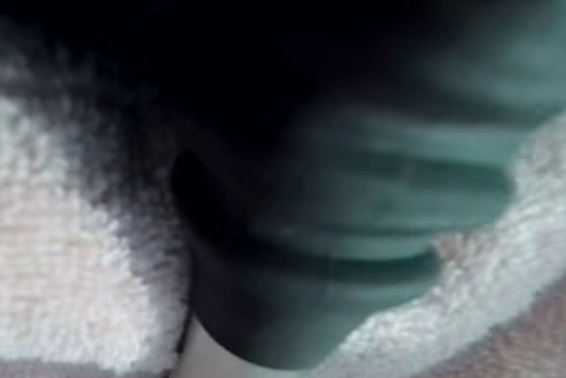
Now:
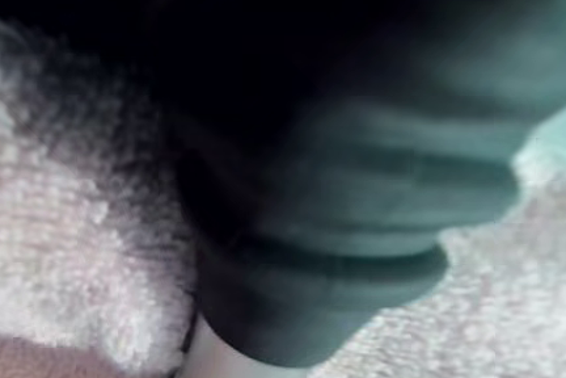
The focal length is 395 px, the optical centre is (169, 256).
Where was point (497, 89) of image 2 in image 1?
on the gripper
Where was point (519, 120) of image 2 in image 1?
on the gripper
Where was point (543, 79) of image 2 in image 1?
on the gripper
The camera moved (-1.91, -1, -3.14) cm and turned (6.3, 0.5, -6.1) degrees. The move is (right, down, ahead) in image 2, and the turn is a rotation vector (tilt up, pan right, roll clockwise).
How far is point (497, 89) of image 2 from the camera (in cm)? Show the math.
Same point in image 1: it moves with the camera, so can't triangulate
Depth by eye ≈ 6.1 cm
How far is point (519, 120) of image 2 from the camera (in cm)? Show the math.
Same point in image 1: it moves with the camera, so can't triangulate
Depth by eye ≈ 6.6 cm
